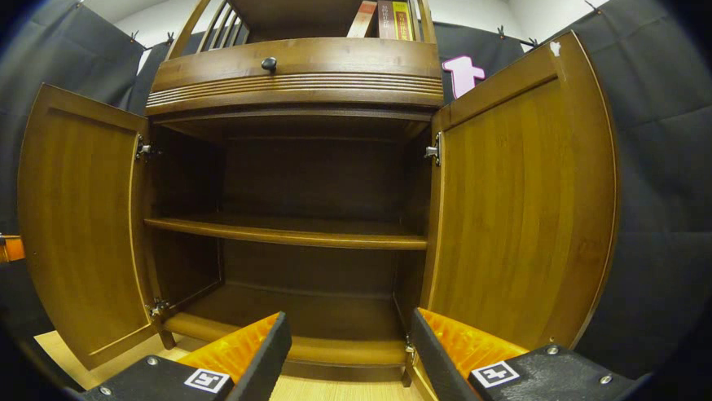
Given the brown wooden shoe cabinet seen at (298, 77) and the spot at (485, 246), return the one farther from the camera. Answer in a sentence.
Out of the brown wooden shoe cabinet seen at (298, 77) and the spot at (485, 246), the one further from the camera is the brown wooden shoe cabinet seen at (298, 77).
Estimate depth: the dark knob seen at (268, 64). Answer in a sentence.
The distance between the lens and the dark knob seen at (268, 64) is 0.378 metres.
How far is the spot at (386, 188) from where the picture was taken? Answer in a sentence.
In camera coordinates, the spot at (386, 188) has a depth of 0.804 metres.
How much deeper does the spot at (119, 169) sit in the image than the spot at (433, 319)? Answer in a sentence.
Measured from the camera, the spot at (119, 169) sits behind the spot at (433, 319) by 0.232 metres.
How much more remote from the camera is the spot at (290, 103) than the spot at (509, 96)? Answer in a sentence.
The spot at (290, 103) is more remote from the camera than the spot at (509, 96) by 0.196 metres.
